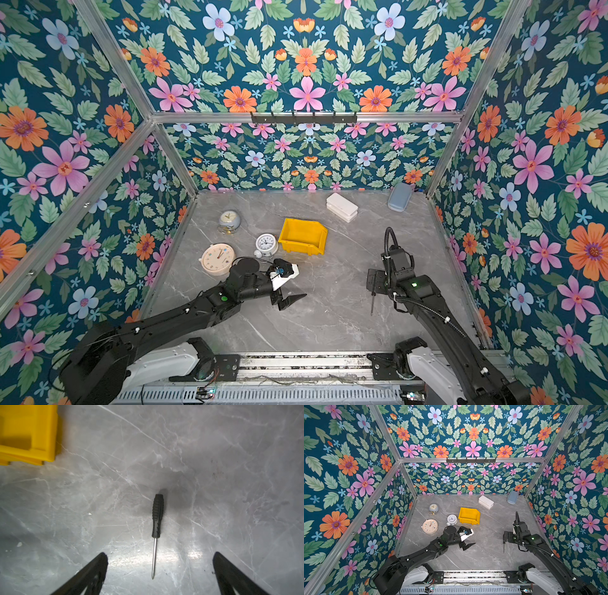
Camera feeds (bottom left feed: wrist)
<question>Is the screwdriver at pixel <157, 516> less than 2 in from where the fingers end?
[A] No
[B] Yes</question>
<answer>A</answer>
